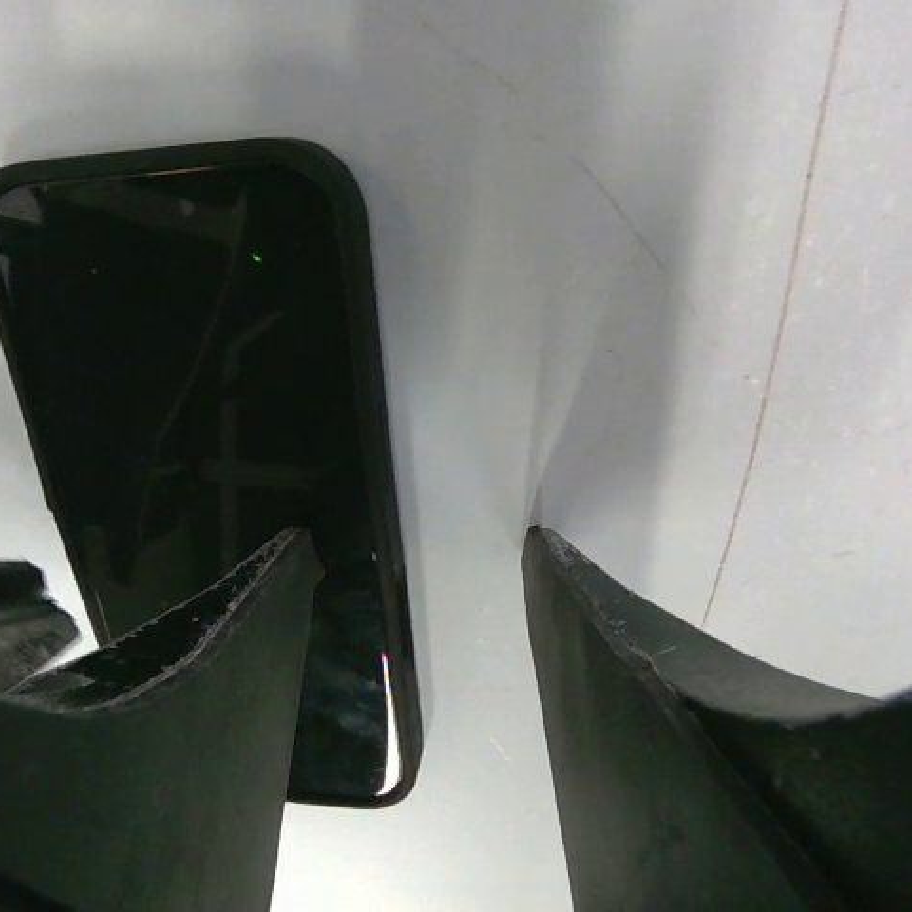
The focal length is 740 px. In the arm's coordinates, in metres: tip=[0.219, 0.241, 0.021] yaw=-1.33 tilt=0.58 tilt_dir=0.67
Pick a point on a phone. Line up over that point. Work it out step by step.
Phone: pixel (183, 293)
Spot straight below the gripper: (420, 511)
Gap right in the picture ≈ -0.043 m
Gap up in the picture ≈ 0.046 m
Picture right, in the arm's axes = (cos(yaw), sin(yaw)) = (cos(-1.33), sin(-1.33)) = (0.238, -0.971)
Picture up, in the arm's axes = (-sin(yaw), cos(yaw)) = (0.971, 0.238)
Move = gap right × picture right + gap up × picture up = -0.043 × (0.238, -0.971) + 0.046 × (0.971, 0.238) = (0.034, 0.053) m
Goal = tip + move = (0.219, 0.241) + (0.034, 0.053) = (0.253, 0.294) m
Length of the move = √(0.034² + 0.053²) = 0.063 m
Lined up already (within 0.02 m)? 0.063 ≥ 0.02, so no
